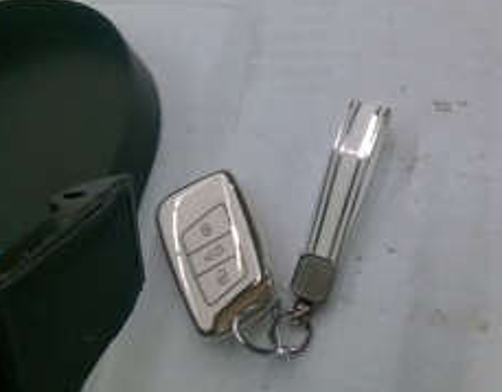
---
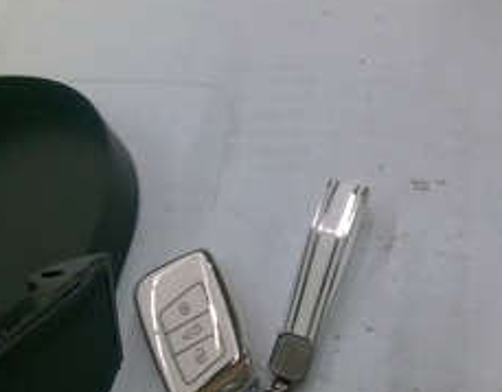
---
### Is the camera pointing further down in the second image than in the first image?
no

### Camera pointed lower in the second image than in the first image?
no

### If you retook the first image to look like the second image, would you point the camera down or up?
up

